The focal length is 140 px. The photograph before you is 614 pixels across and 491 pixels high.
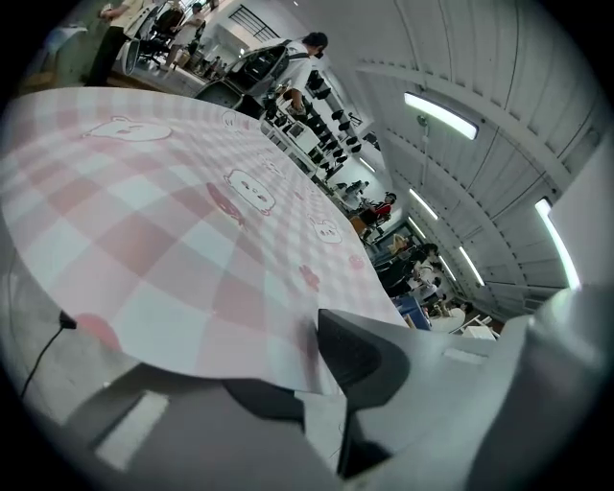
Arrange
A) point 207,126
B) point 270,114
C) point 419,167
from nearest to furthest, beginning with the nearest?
point 207,126, point 270,114, point 419,167

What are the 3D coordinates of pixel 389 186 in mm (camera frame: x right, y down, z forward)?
(2880, -2009, 4624)

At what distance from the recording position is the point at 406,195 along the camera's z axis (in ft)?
14.05

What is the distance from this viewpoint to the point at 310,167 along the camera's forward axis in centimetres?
175.8

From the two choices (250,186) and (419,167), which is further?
(419,167)

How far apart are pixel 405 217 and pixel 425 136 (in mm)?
3296

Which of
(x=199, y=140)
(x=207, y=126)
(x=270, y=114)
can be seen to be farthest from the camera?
(x=270, y=114)

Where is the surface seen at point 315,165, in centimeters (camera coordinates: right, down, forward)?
(8.8, -105.1, 183.6)

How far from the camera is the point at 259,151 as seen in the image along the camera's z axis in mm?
341

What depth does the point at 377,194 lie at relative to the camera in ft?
15.95

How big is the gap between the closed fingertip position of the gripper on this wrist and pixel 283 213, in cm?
16.6

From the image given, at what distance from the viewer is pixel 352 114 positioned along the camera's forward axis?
20.888 ft

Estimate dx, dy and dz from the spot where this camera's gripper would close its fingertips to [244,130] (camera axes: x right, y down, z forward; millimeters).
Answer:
(-207, -398, 250)

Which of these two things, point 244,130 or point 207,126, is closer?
point 207,126

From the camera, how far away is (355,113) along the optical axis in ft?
20.50

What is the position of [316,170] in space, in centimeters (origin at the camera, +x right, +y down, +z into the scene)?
(9.9, -97.0, 182.2)

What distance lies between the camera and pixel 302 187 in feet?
1.47

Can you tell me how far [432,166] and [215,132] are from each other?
3.98 meters

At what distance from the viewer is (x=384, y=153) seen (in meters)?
3.84

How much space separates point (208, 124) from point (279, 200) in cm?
21.7

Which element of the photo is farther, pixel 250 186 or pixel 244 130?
pixel 244 130

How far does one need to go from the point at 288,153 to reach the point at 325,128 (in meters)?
1.47

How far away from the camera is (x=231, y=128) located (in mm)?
285

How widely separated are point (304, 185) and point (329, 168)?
3.06 metres

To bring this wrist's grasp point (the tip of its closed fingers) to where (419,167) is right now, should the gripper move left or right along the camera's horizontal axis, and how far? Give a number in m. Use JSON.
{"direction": "right", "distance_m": 2.850}

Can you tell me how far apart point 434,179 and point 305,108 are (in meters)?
3.31
